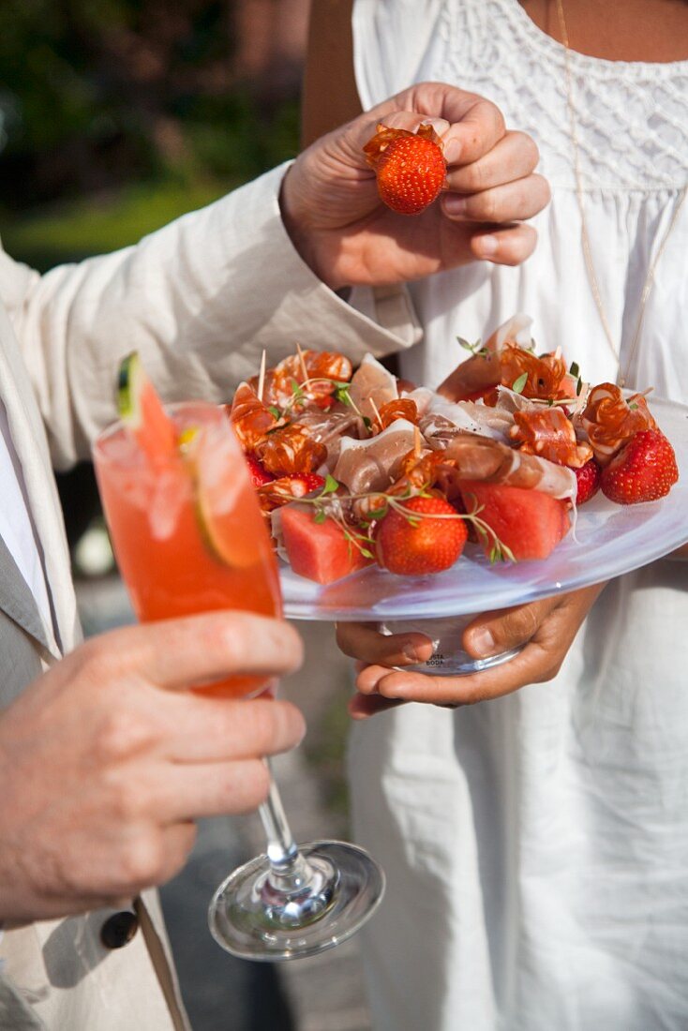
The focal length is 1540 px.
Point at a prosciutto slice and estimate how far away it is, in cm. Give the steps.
Location: (509, 466)
Endpoints: (447, 447), (576, 486)
Size in pixels = sqrt((576 - 447)^2 + (486 - 447)^2) = 135 px
Physical size: about 5.4 cm
Distance from the camera = focal length * physical size / size in pixels = 1540 * 5.4 / 135 = 61.6 cm
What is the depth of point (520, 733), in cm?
79.2
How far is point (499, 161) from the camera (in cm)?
71.2
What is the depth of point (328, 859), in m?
0.675
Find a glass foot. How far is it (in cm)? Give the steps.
Location: (297, 903)
Endpoints: (211, 932), (383, 874)
Size in pixels = sqrt((383 - 211)^2 + (932 - 874)^2) = 182 px
Physical size: about 7.6 cm
Distance from the camera = focal length * physical size / size in pixels = 1540 * 7.6 / 182 = 64.3 cm
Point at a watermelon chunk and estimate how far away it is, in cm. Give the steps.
Location: (517, 517)
Endpoints: (461, 492), (563, 536)
Size in pixels = sqrt((563 - 461)^2 + (536 - 492)^2) = 111 px
Physical size: about 4.4 cm
Distance from the camera = focal length * physical size / size in pixels = 1540 * 4.4 / 111 = 61.0 cm
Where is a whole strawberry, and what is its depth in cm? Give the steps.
Location: (407, 167)
Endpoints: (396, 129), (419, 214)
Size in pixels = sqrt((419 - 396)^2 + (214 - 129)^2) = 88 px
Physical size: about 3.8 cm
Distance from the camera = focal length * physical size / size in pixels = 1540 * 3.8 / 88 = 66.5 cm
